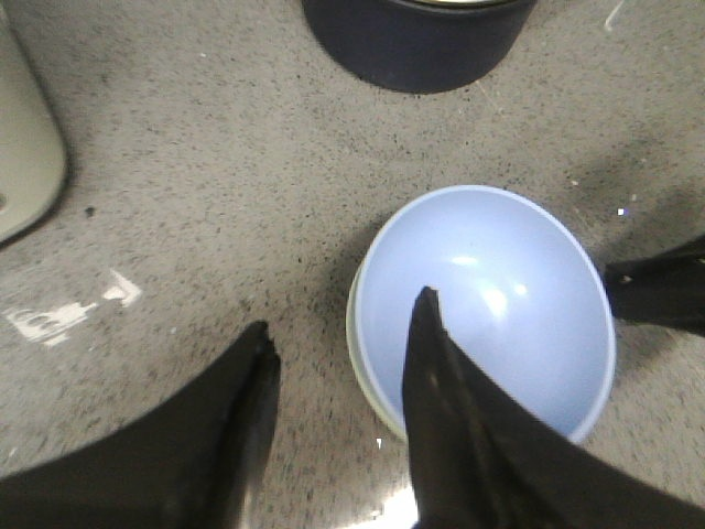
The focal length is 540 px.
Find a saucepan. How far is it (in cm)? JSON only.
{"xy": [419, 38], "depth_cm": 31.9}
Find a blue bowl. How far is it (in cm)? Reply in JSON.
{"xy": [496, 299], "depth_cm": 31.9}
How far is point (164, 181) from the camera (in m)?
0.337
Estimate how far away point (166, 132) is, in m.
0.349
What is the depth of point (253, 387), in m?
0.086
